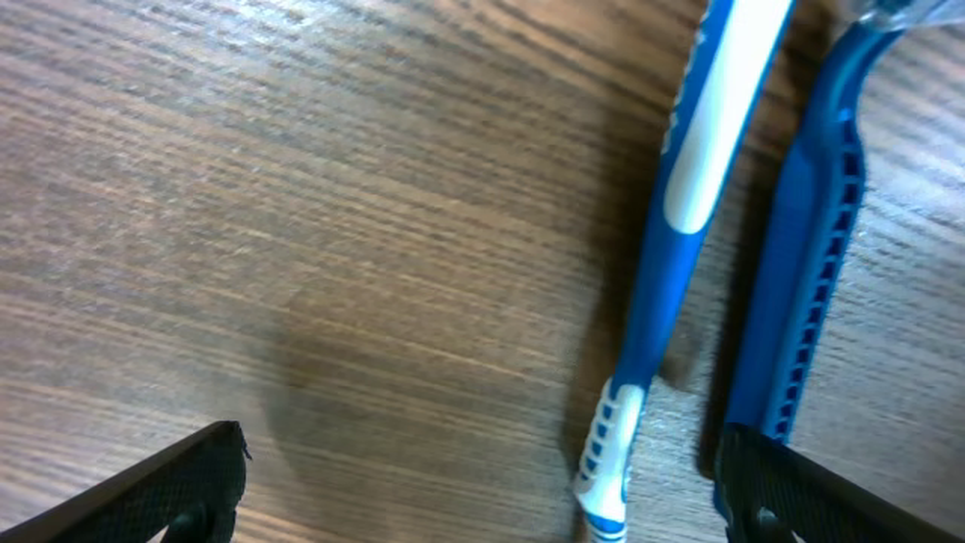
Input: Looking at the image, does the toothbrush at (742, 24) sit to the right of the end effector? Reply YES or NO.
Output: YES
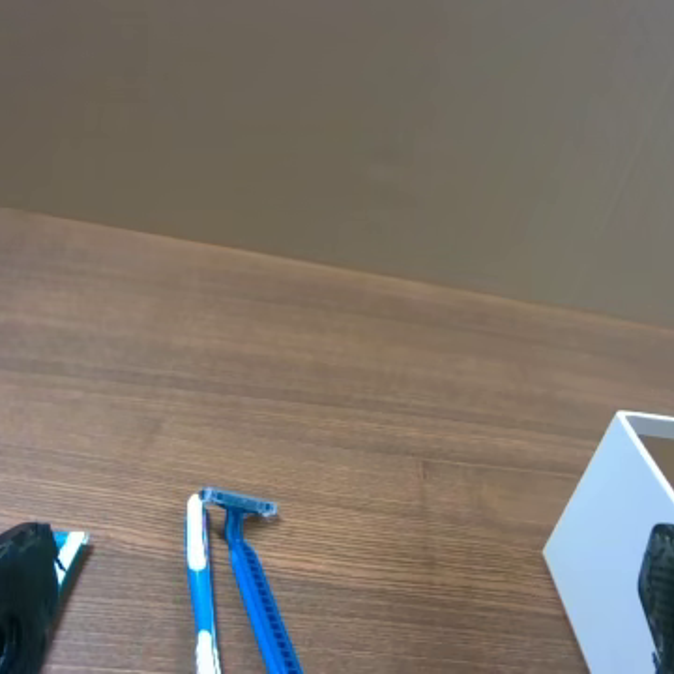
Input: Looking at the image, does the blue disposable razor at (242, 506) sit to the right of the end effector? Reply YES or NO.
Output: NO
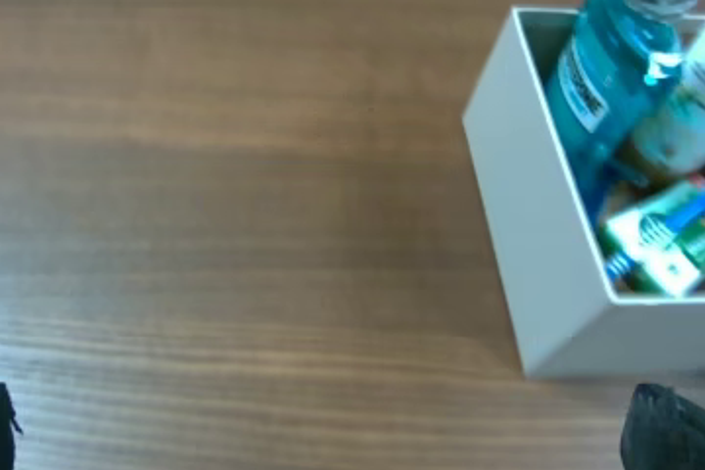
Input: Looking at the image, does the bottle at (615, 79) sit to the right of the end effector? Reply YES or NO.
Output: YES
